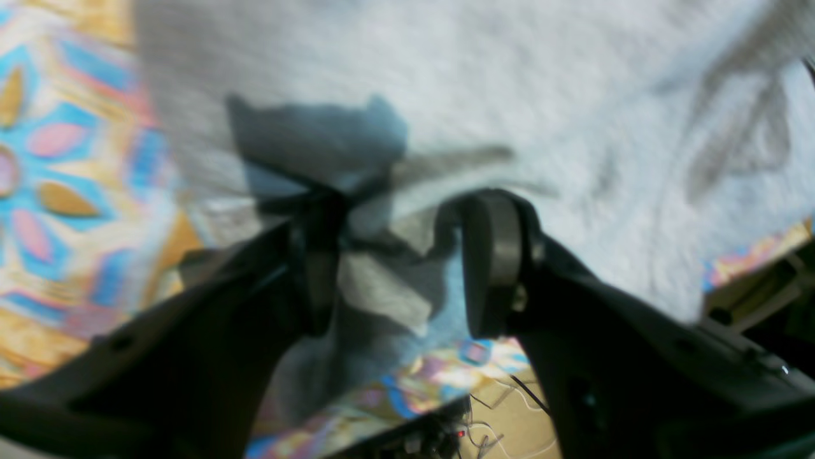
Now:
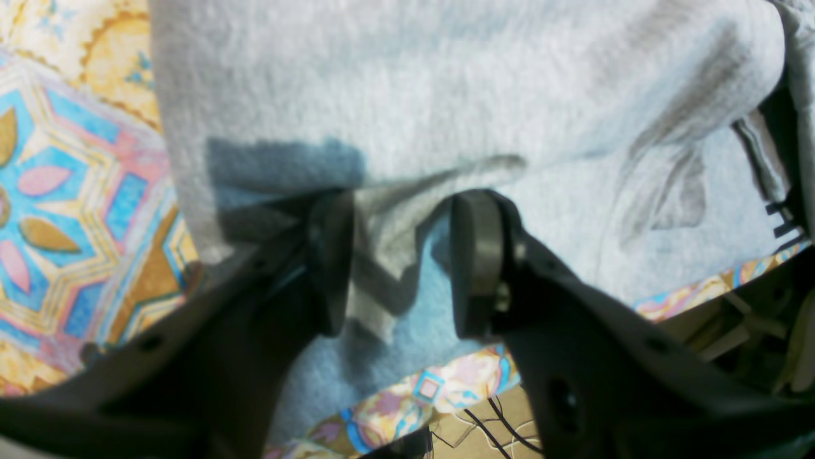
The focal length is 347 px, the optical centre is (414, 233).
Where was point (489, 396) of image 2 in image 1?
hidden
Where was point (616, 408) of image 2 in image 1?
on the gripper
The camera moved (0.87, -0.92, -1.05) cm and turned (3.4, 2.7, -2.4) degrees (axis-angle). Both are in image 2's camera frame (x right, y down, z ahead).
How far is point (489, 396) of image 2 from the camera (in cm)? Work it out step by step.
Same point in image 1: hidden, so can't triangulate
Estimated depth ~ 17.7 cm
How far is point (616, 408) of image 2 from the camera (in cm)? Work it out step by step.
Same point in image 1: it moves with the camera, so can't triangulate
Estimated depth ~ 6.0 cm
